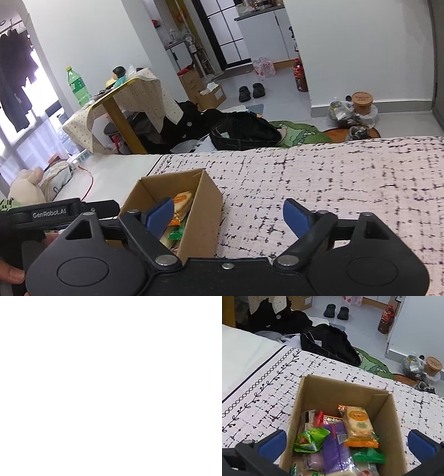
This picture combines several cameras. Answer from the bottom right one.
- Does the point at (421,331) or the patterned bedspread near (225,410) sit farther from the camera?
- I'd go with the point at (421,331).
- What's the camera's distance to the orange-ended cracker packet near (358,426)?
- Looks like 26.5 cm.
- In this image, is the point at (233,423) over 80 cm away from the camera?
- no
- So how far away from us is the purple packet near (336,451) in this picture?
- 25.1 cm, roughly.
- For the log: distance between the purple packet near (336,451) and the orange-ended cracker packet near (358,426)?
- Just about 4.9 cm.
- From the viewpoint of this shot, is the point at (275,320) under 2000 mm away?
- yes
